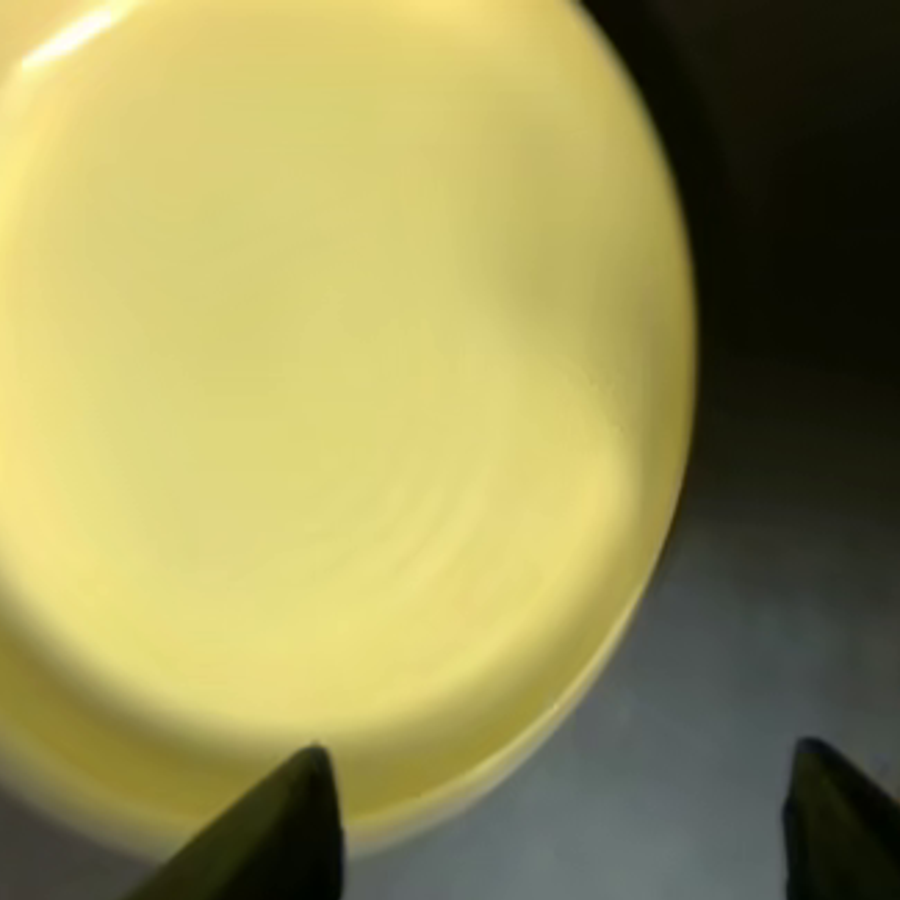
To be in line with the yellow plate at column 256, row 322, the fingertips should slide 5.9 cm left.
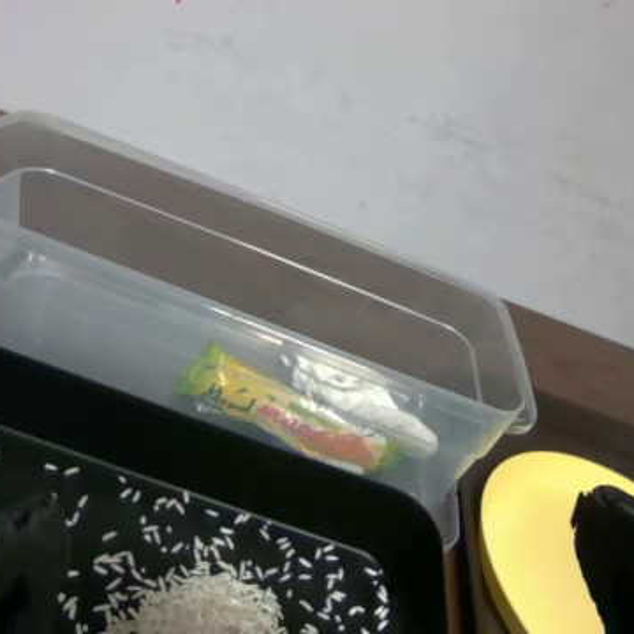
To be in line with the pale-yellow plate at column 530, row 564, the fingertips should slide 12.0 cm right.
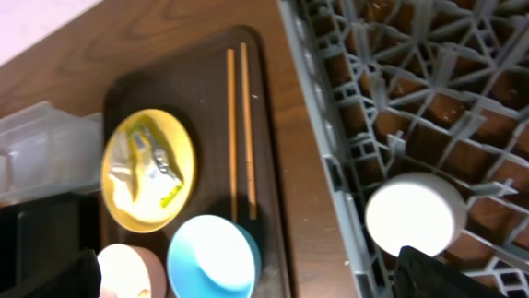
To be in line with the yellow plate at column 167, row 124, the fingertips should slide 11.3 cm left.
